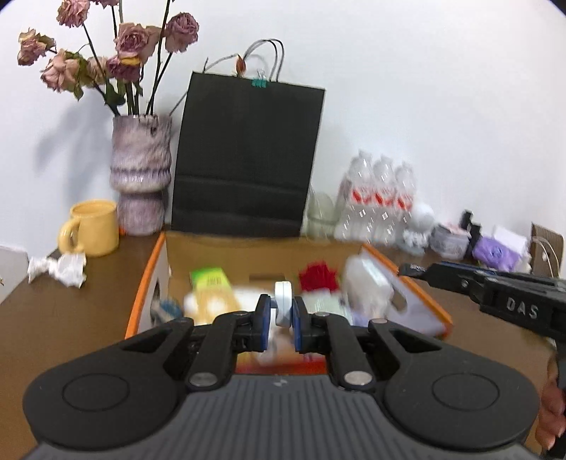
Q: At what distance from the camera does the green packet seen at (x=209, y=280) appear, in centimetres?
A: Roughly 34.8 centimetres.
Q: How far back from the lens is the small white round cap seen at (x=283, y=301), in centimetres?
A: Roughly 14.5 centimetres.
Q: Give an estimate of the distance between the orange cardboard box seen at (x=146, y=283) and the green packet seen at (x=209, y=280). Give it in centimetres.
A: Roughly 11.8 centimetres.
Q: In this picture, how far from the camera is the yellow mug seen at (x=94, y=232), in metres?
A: Roughly 0.364 metres.
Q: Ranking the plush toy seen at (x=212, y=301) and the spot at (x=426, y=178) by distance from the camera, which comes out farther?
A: The spot at (x=426, y=178).
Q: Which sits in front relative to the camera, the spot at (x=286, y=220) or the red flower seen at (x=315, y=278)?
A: The red flower seen at (x=315, y=278).
